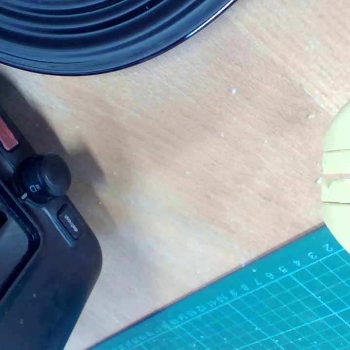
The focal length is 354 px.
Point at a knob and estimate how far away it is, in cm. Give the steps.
Location: (44, 177)
Edge pixels: (21, 186), (68, 167)
Size in pixels = √((68 - 21)² + (186 - 167)²) = 51 px
Physical size ≈ 3.7 cm
Distance from the camera = focal length · physical size / size in pixels = 354 · 3.7 / 51 = 25.7 cm
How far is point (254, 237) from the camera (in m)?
0.316
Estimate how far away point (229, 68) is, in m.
0.248
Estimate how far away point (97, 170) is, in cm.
33.5
